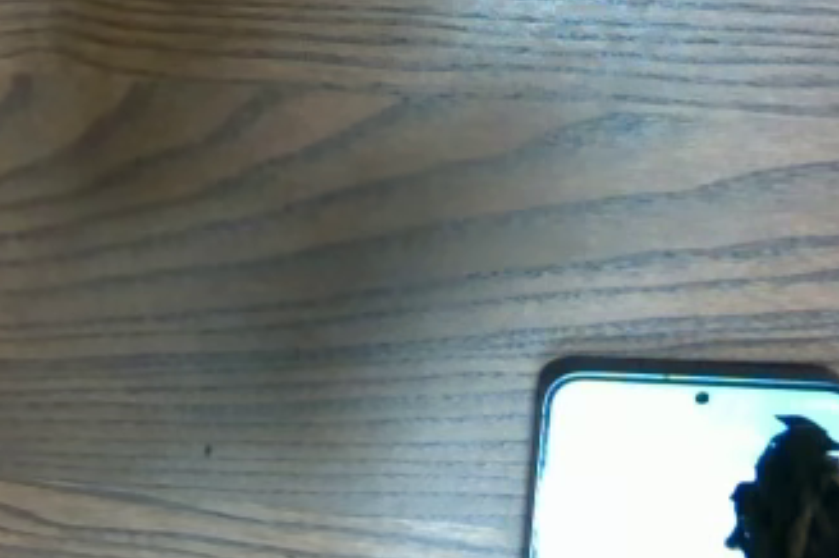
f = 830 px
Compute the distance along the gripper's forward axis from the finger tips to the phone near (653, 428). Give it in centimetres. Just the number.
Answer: 9.4
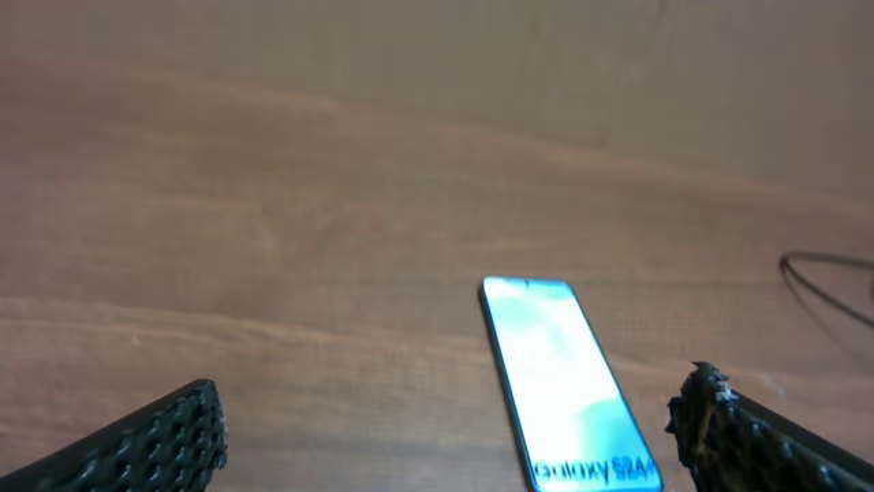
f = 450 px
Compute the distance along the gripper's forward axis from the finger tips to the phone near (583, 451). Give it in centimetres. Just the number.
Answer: 9.8
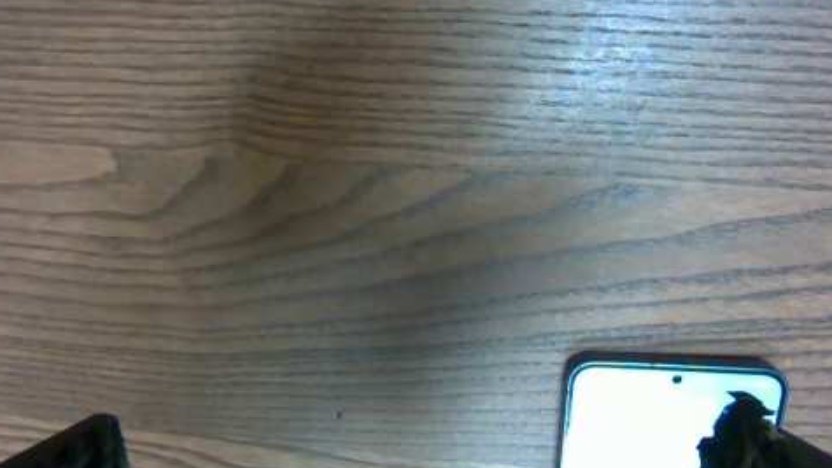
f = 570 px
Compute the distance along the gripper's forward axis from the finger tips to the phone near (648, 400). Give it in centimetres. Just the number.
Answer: 9.4
